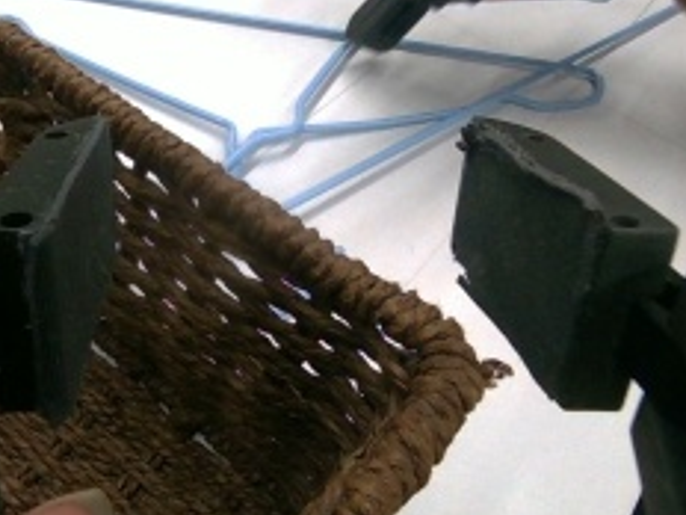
### I need to know if the surface at 25,442 is closer than 30cm to the camera. Reply YES or NO.
YES

### How far away from the viewer does the surface at 548,498 sit?
about 23.9cm

### Depth estimate for the surface at 631,457, please.
about 25.6cm

### I'd like the distance from the camera to the surface at 678,433.
about 8.0cm

### So how far away from us is the surface at 60,51 in this picture?
about 31.9cm

